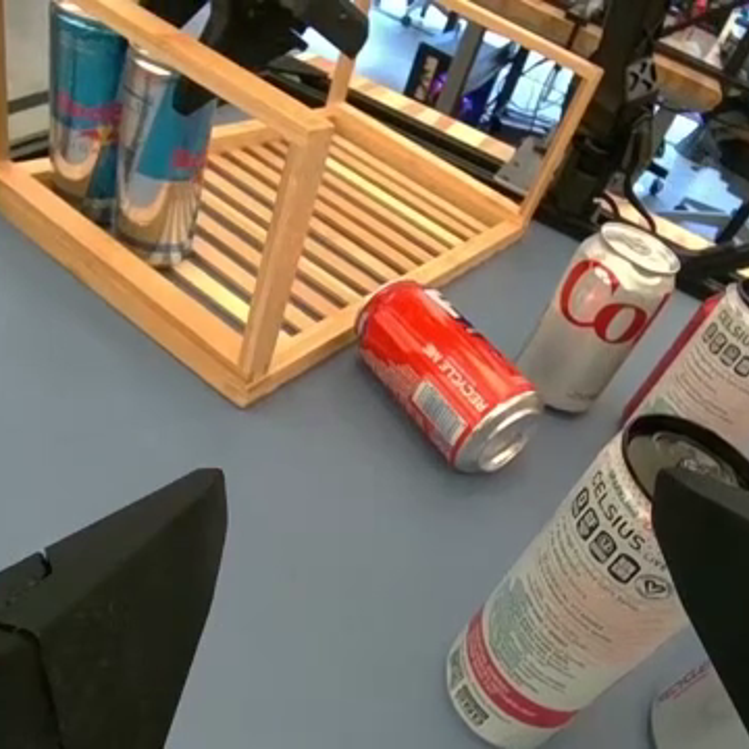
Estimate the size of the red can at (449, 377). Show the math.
Physical size ≈ 12.1 cm
Edges: (376, 294), (516, 453)
Size in the image = √((516 − 376)² + (453 − 294)²) = 212 px
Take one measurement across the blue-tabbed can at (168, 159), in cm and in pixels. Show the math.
Physical size ≈ 4.7 cm
Edges: (119, 151), (203, 166)
Size in the image = √((203 − 119)² + (166 − 151)²) = 85 px
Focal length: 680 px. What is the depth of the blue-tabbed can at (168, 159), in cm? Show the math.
Depth = focal length × physical size / size in the image = 680 × 4.7 / 85 = 37.6 cm
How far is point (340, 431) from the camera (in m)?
0.385
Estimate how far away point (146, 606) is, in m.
0.078
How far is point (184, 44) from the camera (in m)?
0.281
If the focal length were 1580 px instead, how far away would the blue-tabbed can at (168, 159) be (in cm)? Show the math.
Depth = focal length × physical size / size in the image = 1580 × 4.7 / 85 = 87.4 cm
